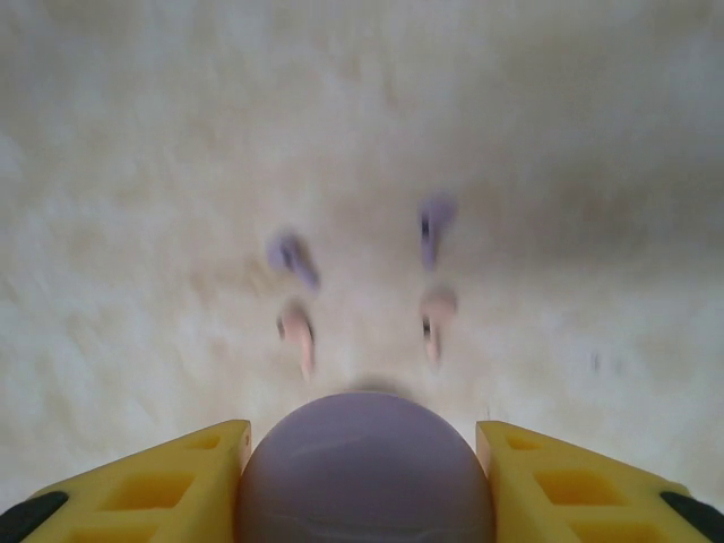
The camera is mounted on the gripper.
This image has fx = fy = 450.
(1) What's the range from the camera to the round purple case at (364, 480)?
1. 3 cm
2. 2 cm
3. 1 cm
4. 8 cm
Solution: 4
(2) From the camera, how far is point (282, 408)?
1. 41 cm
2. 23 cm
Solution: 2
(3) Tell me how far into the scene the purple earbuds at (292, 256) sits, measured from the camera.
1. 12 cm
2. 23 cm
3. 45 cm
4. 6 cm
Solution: 2
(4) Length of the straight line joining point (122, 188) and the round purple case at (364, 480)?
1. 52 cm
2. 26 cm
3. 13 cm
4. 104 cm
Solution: 2
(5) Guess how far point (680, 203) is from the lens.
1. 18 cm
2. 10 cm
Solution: 1
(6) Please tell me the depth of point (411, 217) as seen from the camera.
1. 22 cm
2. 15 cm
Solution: 1
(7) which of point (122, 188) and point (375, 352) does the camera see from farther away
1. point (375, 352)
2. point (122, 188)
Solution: 2
